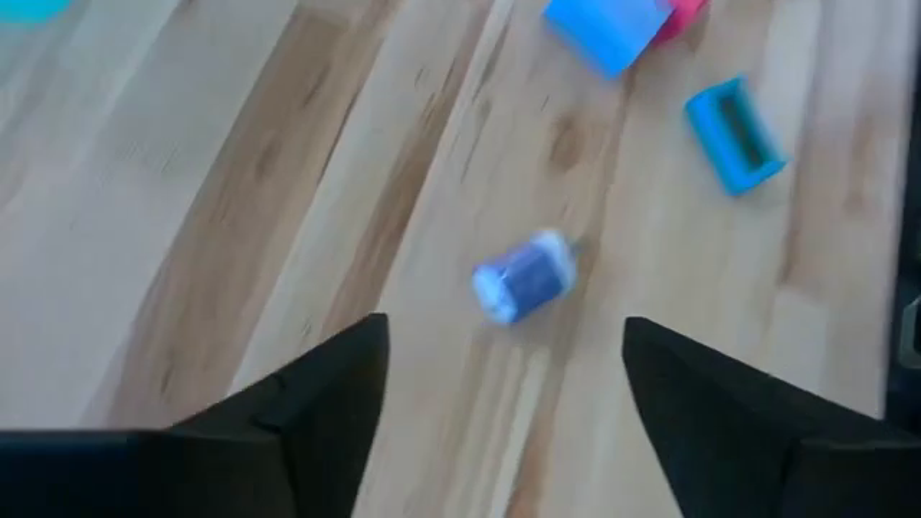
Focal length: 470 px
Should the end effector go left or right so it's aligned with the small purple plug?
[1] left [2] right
[2] right

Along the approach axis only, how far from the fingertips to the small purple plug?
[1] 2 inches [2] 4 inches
[2] 4 inches

